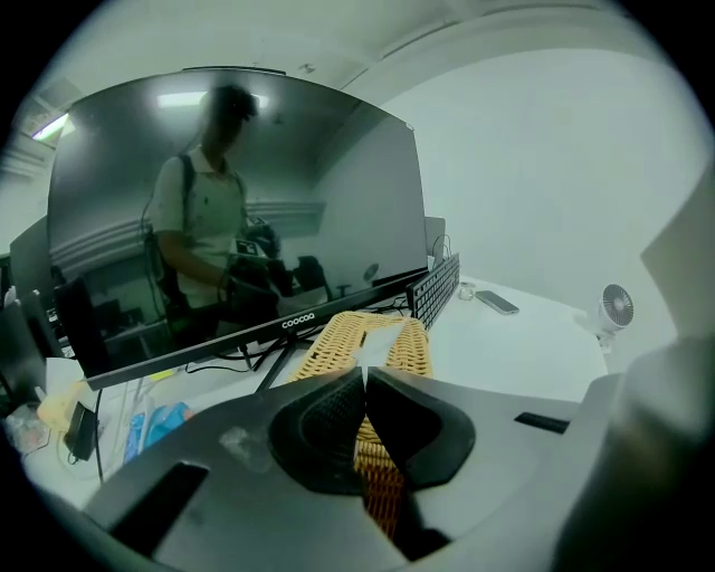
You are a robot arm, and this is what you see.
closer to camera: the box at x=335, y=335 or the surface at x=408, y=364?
the surface at x=408, y=364
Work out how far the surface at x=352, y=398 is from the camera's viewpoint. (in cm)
9.0cm
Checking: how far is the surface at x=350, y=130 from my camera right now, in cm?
20.7cm
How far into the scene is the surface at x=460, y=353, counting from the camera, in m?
0.282m
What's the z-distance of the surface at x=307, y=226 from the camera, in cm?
19.8cm
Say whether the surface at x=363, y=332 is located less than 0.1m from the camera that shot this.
nope
